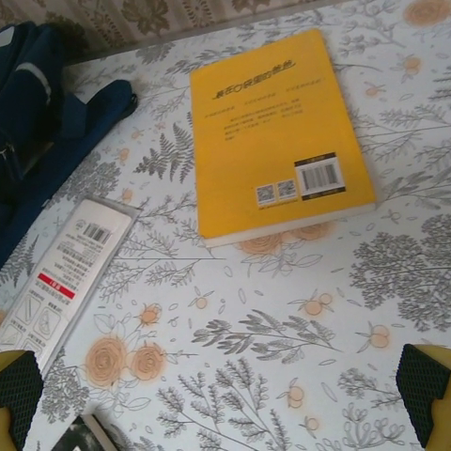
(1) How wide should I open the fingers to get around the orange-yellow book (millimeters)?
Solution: 139
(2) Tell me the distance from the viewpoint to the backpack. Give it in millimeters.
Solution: 384
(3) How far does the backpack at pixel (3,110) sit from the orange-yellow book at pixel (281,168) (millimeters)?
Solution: 298
